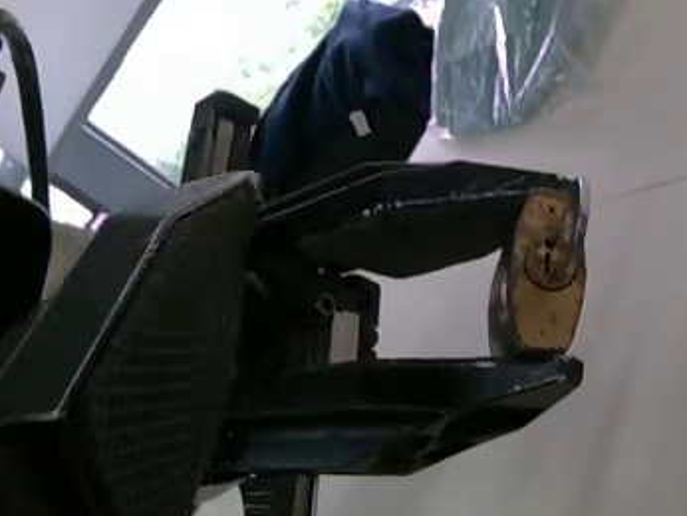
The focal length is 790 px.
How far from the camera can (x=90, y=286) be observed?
2.84 inches

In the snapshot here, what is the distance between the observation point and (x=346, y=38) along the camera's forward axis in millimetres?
954

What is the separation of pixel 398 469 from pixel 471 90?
441 millimetres

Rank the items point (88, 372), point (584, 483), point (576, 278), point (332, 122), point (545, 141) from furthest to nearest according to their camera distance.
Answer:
point (332, 122) → point (545, 141) → point (584, 483) → point (576, 278) → point (88, 372)

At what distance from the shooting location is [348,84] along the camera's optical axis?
37.77 inches

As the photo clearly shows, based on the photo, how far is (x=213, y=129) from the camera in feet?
0.593

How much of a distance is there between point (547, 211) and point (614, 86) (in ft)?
1.147

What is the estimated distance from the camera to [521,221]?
0.125 meters

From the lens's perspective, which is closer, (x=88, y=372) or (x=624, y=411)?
(x=88, y=372)

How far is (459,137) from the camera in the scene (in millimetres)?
598

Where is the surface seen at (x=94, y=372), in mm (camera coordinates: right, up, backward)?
(-19, -9, -65)

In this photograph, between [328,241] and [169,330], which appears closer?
[169,330]

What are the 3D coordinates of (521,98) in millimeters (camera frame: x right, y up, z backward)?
(119, 107, -510)

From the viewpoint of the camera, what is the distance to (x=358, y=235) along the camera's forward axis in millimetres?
144

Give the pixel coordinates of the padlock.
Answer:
[541,272]

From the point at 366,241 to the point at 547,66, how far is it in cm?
41.0

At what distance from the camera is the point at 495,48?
1.686ft

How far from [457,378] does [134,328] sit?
0.213ft
